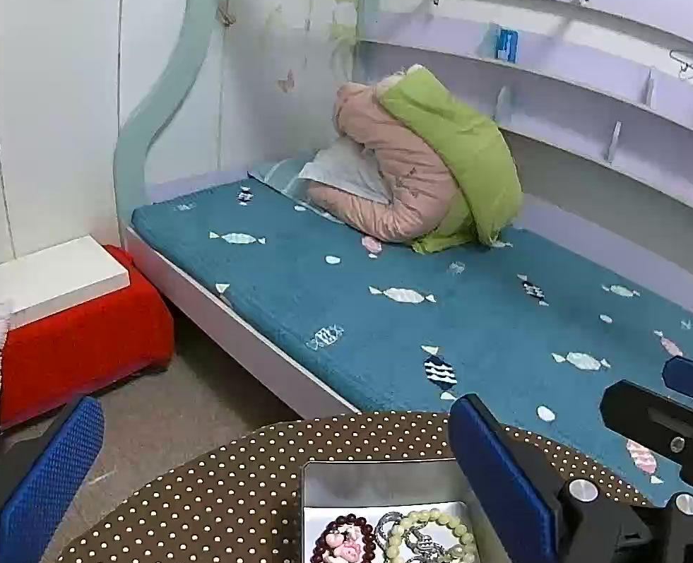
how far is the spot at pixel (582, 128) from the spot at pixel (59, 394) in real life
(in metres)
Approximately 1.908 metres
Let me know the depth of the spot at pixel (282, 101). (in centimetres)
Approximately 163.1 centimetres
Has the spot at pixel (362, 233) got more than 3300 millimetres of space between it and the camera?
No
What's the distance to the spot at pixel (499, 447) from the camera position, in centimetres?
Approximately 8.9 centimetres
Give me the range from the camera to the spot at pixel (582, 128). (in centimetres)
Approximately 133.8 centimetres
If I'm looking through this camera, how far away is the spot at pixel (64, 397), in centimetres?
Approximately 100.8 centimetres
